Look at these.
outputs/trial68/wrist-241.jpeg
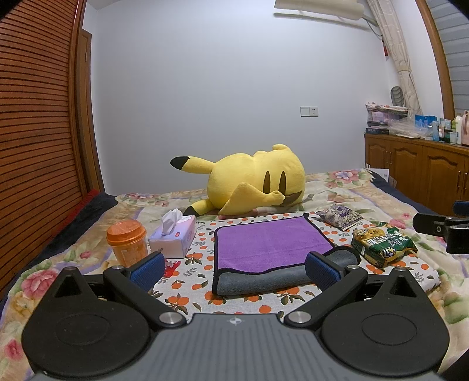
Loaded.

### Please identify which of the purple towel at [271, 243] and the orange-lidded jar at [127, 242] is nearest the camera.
orange-lidded jar

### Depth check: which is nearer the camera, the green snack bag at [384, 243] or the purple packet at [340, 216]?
green snack bag

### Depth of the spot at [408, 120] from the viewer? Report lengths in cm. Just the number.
133.3

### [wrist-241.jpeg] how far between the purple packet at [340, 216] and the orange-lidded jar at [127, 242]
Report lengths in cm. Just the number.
57.8

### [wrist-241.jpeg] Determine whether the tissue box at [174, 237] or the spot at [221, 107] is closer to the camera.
tissue box at [174, 237]

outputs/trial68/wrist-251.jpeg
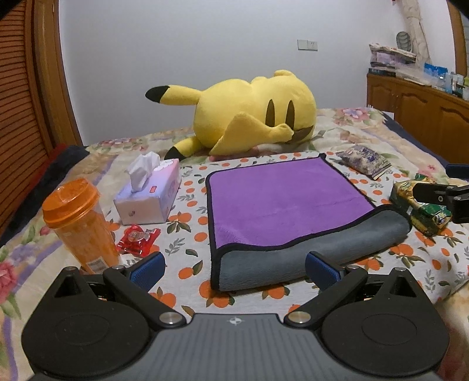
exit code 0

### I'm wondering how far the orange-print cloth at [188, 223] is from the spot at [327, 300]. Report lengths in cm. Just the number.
31.7

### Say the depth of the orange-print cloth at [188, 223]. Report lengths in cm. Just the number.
36.4

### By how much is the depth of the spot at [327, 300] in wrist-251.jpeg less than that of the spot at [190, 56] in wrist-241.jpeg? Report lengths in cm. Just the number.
150.4

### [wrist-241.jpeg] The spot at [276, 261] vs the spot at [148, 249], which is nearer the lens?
spot at [276, 261]

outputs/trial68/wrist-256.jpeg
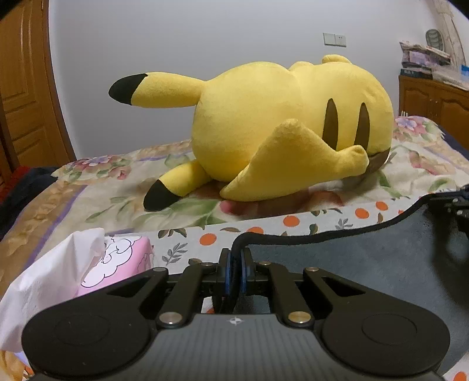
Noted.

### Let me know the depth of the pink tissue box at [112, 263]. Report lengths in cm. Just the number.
15.8

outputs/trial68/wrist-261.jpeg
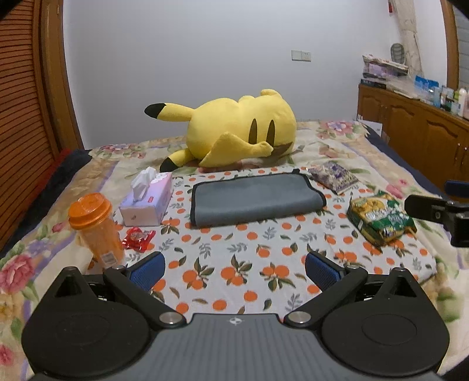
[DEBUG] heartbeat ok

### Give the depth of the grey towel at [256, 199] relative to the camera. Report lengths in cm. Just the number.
50.9

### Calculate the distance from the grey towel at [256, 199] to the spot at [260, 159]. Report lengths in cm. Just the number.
31.0

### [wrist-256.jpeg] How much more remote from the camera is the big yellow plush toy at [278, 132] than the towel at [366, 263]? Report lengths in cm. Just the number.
4.8

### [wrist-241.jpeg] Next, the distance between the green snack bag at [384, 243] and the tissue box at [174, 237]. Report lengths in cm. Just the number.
50.3

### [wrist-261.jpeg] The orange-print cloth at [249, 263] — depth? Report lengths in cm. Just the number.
37.0

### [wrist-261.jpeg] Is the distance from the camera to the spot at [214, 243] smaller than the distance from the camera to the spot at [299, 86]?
Yes

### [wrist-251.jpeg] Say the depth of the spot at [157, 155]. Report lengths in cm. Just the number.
43.3

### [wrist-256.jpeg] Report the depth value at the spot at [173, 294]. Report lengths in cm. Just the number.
7.2

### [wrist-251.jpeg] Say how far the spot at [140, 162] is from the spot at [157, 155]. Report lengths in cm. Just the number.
10.3

